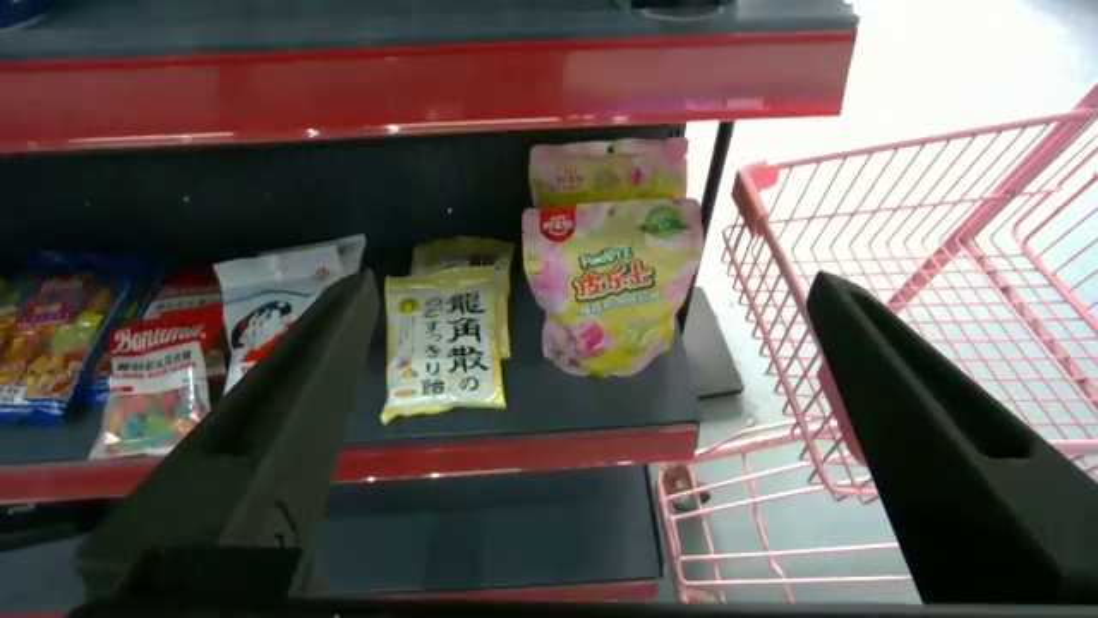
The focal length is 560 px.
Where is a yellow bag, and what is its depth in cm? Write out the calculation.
Pixel: (443, 376)
Edge pixels: (388, 348), (496, 340)
Size in pixels = sqrt((496 - 388)^2 + (348 - 340)^2) = 108 px
Real size ≈ 12.2 cm
Depth = focal length * real size / size in pixels = 560 * 12.2 / 108 = 63.3 cm
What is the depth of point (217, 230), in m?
0.732
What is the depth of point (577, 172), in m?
0.600
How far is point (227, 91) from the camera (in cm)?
30.2
